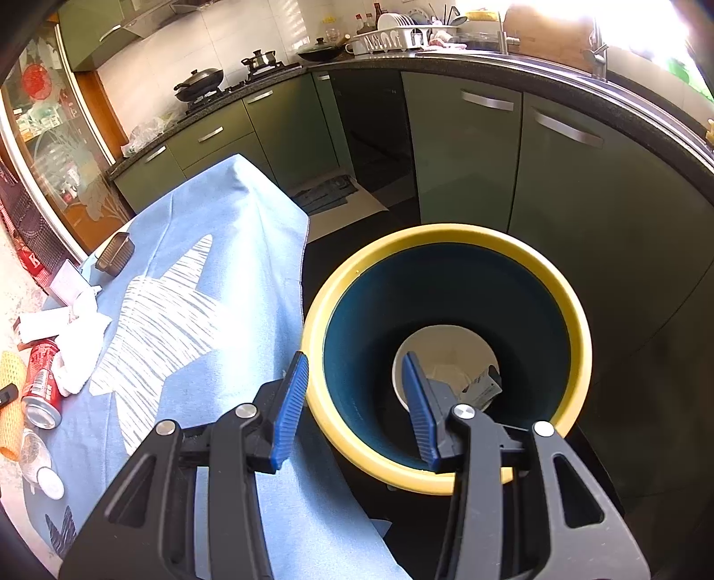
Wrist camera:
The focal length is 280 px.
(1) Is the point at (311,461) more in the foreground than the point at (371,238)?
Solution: Yes
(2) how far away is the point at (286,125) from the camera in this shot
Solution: Roughly 1.277 m
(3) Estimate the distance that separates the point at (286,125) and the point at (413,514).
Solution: Roughly 1.745 m
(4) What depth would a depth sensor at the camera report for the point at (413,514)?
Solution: Roughly 0.517 m
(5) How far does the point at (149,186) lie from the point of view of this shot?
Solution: Roughly 1.153 m
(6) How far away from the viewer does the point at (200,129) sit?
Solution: Roughly 1.095 m
